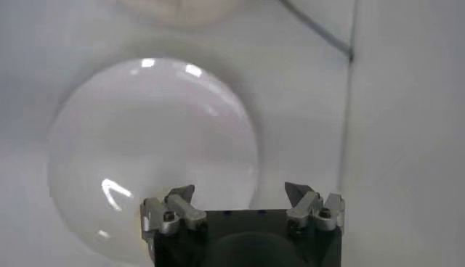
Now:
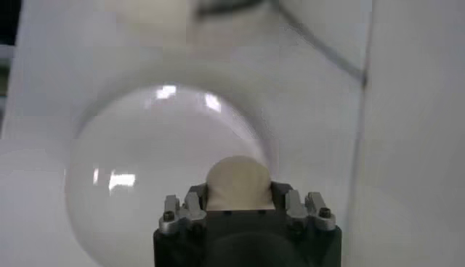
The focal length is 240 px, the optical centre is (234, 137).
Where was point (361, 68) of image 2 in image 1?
[348, 41]
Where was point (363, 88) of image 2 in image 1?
[350, 64]
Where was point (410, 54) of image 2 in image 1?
[397, 26]
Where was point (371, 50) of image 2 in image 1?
[358, 24]
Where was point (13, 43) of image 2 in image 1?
out of view
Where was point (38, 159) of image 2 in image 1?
[14, 149]
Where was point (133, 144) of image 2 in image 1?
[116, 128]
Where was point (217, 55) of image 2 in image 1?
[201, 33]
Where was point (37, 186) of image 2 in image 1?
[13, 177]
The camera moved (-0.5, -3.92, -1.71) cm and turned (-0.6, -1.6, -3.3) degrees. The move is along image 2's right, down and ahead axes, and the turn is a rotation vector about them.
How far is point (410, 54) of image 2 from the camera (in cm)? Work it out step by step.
Same point in image 1: (397, 26)
Lens distortion: small
Corrected for the turn = (397, 26) rotated by (0.6, 1.6, 3.3) degrees = (414, 31)
Parallax in y = 31 − 54 = -23 px
Pixels from centre = 31 − 137 = -106 px
Depth = (focal length × move down − pixels from centre × move ahead) / parallax = (240 × (-3.92) − (-106) × (-1.71)) / (-23) = (-940.8 − 181.26) / (-23) = -1122.06 / (-23) = 48.8 cm
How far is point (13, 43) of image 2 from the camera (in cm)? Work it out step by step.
Same point in image 1: out of view, so can't triangulate
Estimated depth ≈ 78.3 cm
